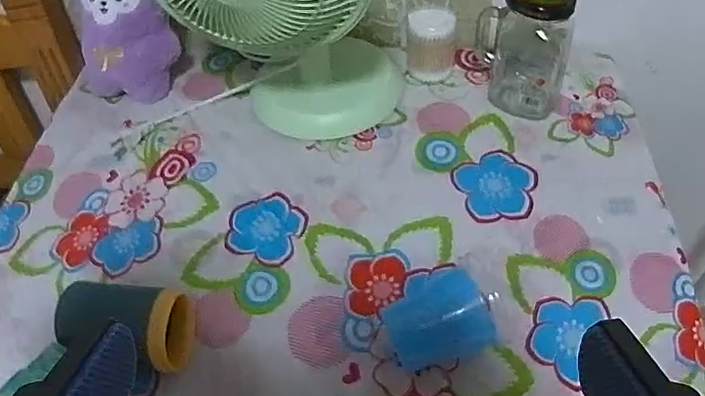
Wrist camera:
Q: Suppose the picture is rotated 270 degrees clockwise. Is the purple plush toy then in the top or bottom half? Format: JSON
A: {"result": "bottom"}
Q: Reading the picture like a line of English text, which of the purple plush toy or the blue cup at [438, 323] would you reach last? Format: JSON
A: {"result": "the blue cup"}
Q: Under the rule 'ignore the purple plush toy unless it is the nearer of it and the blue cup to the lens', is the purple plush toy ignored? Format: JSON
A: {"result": "yes"}
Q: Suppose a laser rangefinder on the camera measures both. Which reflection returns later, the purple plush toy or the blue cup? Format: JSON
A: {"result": "the purple plush toy"}
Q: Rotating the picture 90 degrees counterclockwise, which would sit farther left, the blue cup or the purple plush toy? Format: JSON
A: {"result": "the purple plush toy"}
